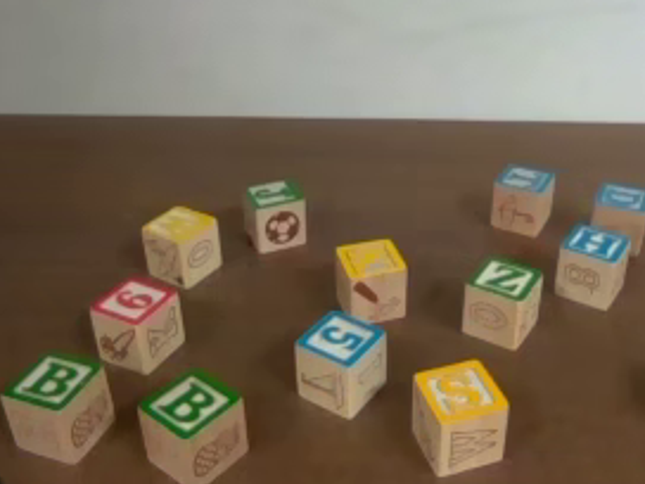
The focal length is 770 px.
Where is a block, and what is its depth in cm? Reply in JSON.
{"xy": [461, 409], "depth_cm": 30.2}
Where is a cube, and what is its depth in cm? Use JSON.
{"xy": [193, 414], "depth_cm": 30.0}
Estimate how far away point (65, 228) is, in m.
0.479
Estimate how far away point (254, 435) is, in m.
0.331
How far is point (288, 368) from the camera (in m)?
0.367
